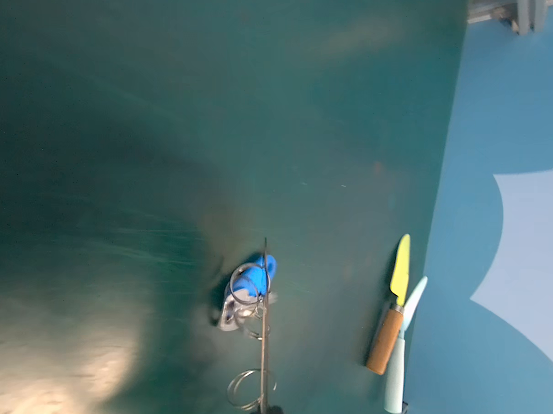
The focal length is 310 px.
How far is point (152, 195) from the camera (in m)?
0.135
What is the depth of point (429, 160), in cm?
46.1
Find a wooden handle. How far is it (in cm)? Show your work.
Position in the image: (385, 342)
Opposite edges: (374, 371), (396, 310)
Apparent size = √((396 - 374)² + (371 - 310)²) = 65 px
Real size ≈ 7.8 cm
Depth = focal length · real size / apparent size = 310 · 7.8 / 65 = 37.2 cm
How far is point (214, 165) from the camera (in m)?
0.158
